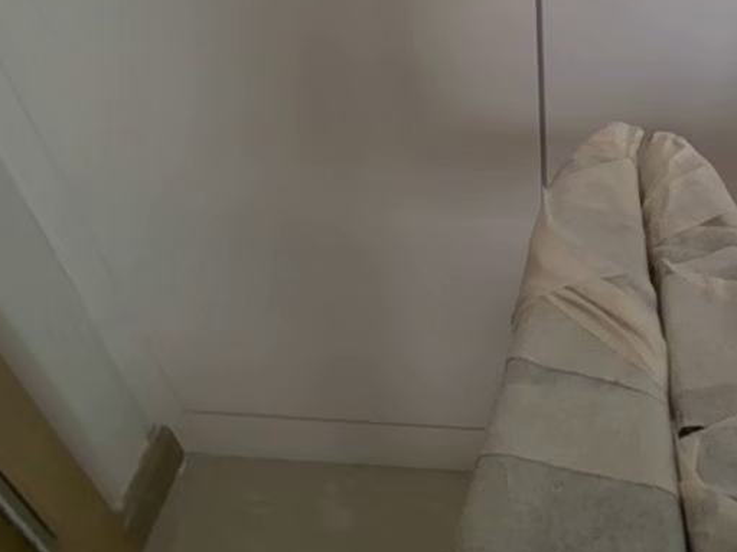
Comparing point column 218, row 463 and the cabinet doors located at column 280, row 46, the more distant object is point column 218, row 463.
The segment joining the cabinet doors located at column 280, row 46 and point column 218, row 463 has a length of six hundred fifty-seven millimetres.
The camera sees point column 178, row 71 at a depth of seven hundred ninety-two millimetres.
The photo places point column 56, row 87 at a depth of eight hundred twenty-two millimetres.
The photo places point column 506, row 221 at a depth of eight hundred fifty-five millimetres.
Between point column 390, row 136 and point column 678, row 52, the one closer to the camera is point column 678, row 52.
